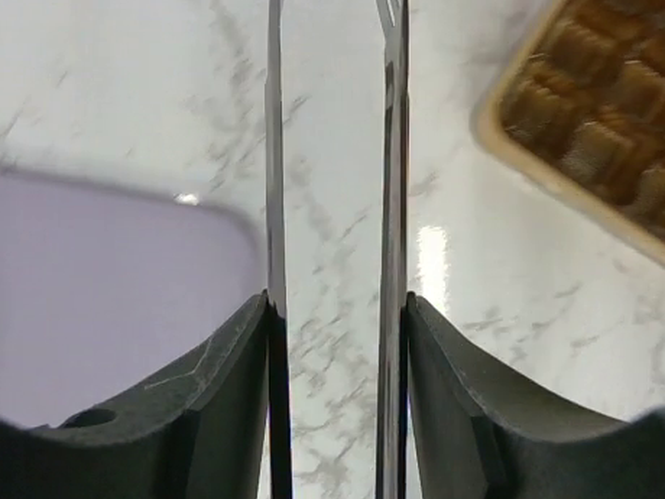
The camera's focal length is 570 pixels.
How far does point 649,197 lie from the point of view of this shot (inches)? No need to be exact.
13 inches.

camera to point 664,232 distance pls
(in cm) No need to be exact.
32 centimetres.

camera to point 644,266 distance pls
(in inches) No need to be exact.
13 inches.

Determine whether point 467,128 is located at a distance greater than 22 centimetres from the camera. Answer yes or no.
Yes.

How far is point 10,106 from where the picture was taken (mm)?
355 millimetres.

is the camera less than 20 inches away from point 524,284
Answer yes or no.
Yes.

